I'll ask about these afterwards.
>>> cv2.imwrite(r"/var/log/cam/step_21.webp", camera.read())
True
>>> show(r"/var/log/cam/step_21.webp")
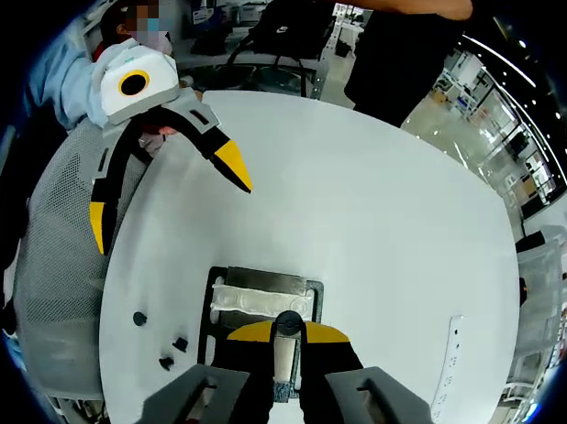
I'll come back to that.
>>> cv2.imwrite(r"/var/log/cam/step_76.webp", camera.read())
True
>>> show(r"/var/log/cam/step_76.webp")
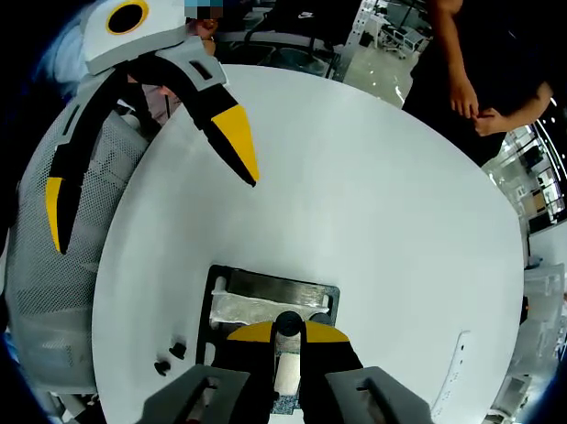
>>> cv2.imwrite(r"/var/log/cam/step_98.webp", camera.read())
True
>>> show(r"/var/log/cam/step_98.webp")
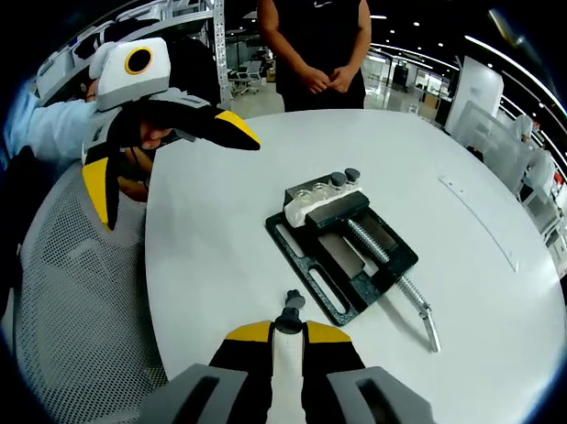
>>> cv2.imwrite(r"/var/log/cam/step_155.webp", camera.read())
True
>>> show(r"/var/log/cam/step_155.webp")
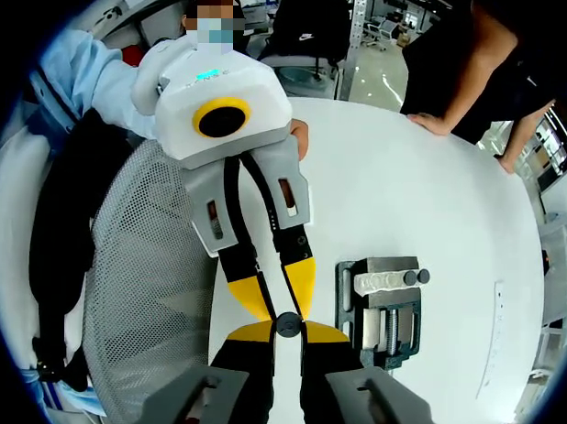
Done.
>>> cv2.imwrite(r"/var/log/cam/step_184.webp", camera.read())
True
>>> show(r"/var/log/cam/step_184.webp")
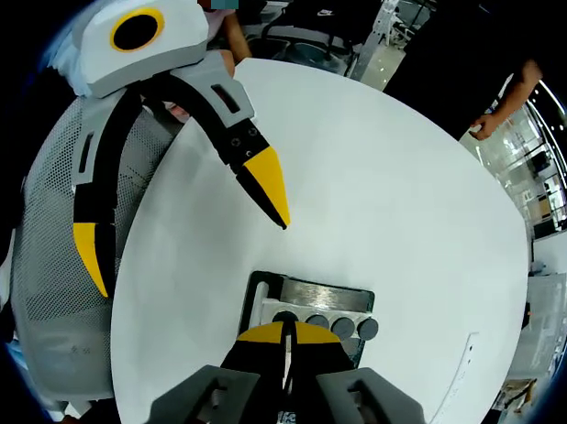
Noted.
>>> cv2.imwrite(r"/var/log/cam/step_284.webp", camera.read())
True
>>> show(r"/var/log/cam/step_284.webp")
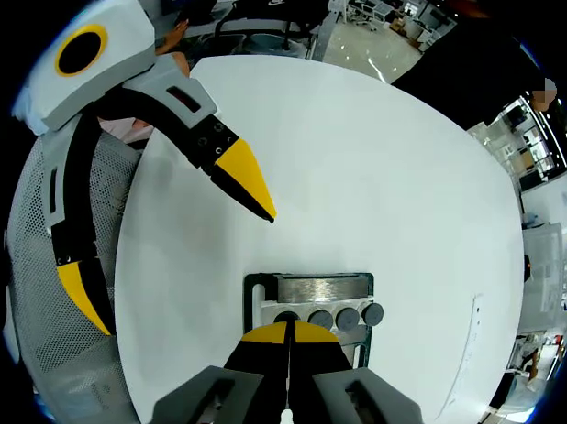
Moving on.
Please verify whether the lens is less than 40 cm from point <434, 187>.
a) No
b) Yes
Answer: b)
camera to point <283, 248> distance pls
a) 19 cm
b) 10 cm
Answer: a)
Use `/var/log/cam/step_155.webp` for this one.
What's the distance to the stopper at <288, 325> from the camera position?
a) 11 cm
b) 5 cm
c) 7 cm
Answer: a)
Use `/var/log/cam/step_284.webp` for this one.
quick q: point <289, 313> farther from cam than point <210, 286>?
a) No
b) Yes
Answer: a)
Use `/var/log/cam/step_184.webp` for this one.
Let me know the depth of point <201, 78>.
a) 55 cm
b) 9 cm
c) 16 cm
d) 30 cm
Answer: b)
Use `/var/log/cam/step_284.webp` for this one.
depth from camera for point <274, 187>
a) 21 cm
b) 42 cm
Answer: a)
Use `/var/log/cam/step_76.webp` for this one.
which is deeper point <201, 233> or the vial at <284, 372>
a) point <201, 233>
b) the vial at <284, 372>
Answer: a)
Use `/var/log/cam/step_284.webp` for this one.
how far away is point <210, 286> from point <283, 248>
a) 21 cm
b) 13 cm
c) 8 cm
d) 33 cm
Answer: c)
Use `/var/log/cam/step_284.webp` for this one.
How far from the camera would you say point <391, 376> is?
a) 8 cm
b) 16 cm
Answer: b)
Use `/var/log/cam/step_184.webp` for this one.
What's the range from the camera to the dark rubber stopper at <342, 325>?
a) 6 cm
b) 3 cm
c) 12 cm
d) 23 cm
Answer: c)
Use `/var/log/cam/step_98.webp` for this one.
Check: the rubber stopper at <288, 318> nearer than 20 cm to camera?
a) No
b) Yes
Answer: b)
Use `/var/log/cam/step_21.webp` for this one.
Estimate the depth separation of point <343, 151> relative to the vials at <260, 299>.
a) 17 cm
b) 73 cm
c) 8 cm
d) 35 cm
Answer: a)
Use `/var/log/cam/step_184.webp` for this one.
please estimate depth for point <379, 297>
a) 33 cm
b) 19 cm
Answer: b)
